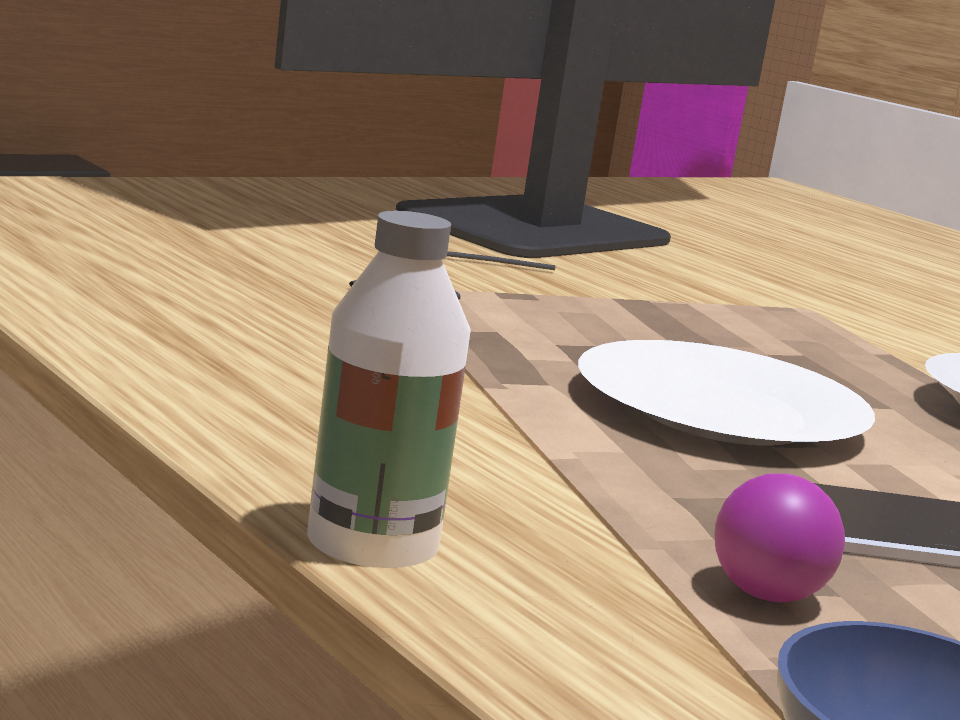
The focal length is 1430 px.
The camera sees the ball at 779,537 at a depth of 0.58 metres.
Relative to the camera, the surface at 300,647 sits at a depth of 2.37 metres.
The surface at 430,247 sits 0.57 metres from the camera.
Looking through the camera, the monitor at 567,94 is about 1.24 metres away.
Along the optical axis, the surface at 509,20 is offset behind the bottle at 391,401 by 0.62 metres.
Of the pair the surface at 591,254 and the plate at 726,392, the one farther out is the surface at 591,254.
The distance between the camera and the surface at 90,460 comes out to 2.98 metres.
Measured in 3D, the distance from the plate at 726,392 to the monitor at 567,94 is 0.44 metres.
